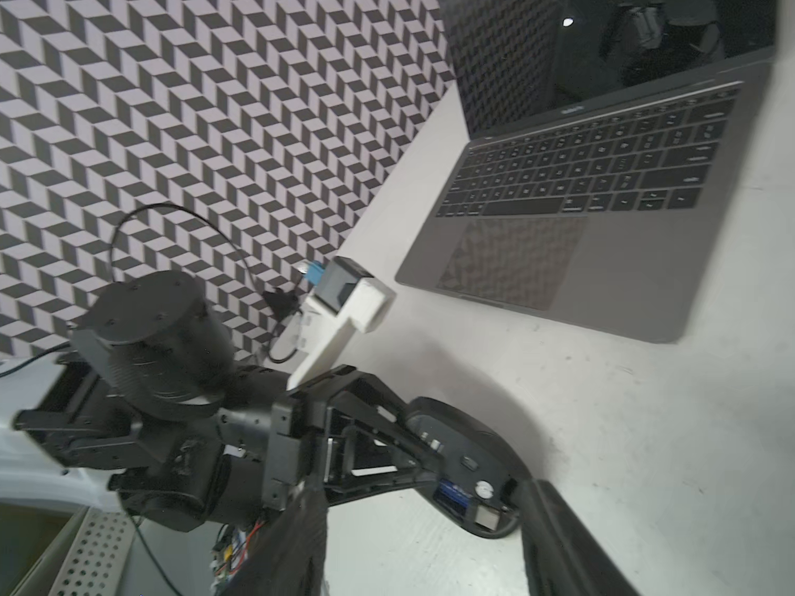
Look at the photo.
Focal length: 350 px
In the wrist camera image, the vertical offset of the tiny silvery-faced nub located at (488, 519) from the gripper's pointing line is 11.9 cm down.
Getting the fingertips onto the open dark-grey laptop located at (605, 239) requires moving 15.6 cm right, 0.5 cm up and 18.1 cm forward.
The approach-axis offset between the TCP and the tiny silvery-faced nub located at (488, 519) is 6.9 cm.
